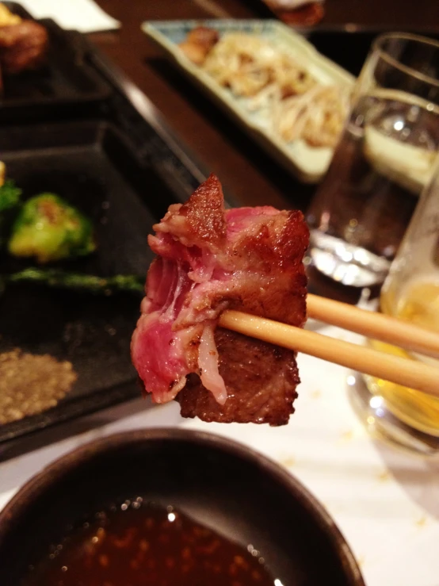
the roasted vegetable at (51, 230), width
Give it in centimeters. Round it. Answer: 3 centimetres
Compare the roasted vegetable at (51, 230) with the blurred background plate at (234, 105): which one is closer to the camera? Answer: the roasted vegetable
